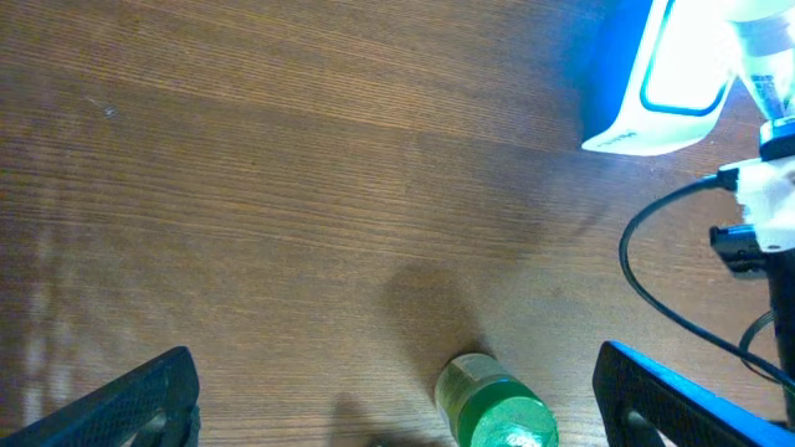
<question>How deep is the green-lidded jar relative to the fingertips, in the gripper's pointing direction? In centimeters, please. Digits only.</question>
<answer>11.8</answer>
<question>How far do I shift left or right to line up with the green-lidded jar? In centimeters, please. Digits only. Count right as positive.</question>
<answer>+6.7</answer>
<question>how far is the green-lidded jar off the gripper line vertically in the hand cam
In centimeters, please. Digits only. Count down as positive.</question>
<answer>+15.9</answer>
